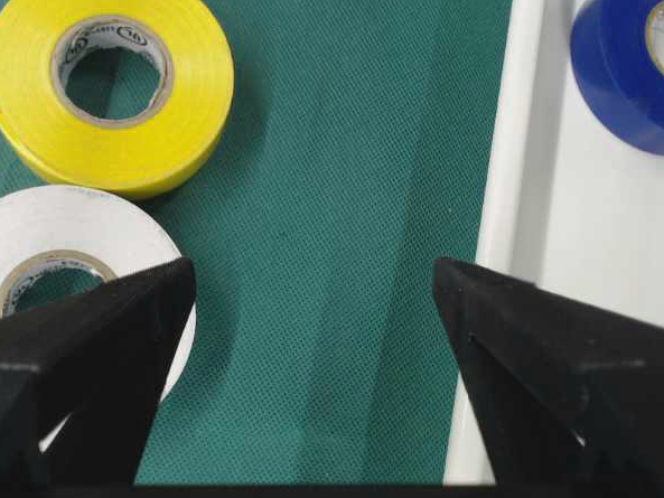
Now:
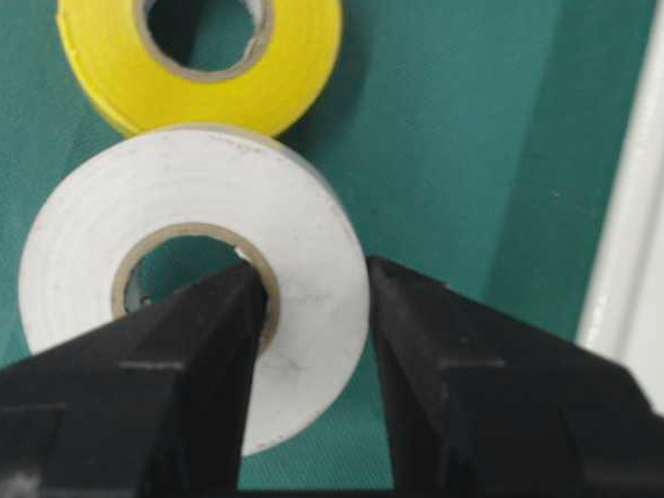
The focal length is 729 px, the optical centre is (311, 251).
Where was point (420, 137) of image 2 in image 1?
[318, 171]
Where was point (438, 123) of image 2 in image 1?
[334, 158]
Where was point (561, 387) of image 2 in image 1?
on the gripper
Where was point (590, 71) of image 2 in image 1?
[470, 107]
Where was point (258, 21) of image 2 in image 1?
[161, 76]
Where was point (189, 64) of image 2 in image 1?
[105, 117]
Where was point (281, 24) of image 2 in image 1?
[180, 76]
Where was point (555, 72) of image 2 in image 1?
[438, 109]
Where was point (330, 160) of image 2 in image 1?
[237, 195]
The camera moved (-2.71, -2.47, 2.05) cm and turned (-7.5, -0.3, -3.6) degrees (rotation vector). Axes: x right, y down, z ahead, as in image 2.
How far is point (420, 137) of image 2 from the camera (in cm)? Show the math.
Same point in image 1: (318, 171)
Lens distortion: small
Corrected for the turn = (318, 171) rotated by (7.5, 0.3, 3.6) degrees = (330, 73)
Shift in x = 330 - 420 = -90 px
Pixels from centre = 330 - 311 = 19 px
Depth = (focal length × move right - pixels from centre × move ahead) / shift = (729 × (-2.71) - 19 × 2.05) / (-90) = (-1975.59 - 38.95) / (-90) = -2014.54 / (-90) = 22.4 cm
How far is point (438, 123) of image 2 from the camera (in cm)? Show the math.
Same point in image 1: (334, 158)
Lens distortion: small
Corrected for the turn = (334, 158) rotated by (7.5, 0.3, 3.6) degrees = (347, 61)
Shift in x = 347 - 438 = -91 px
Pixels from centre = 347 - 311 = 36 px
Depth = (focal length × move right - pixels from centre × move ahead) / shift = (729 × (-2.71) - 36 × 2.05) / (-91) = (-1975.59 - 73.8) / (-91) = -2049.39 / (-91) = 22.5 cm
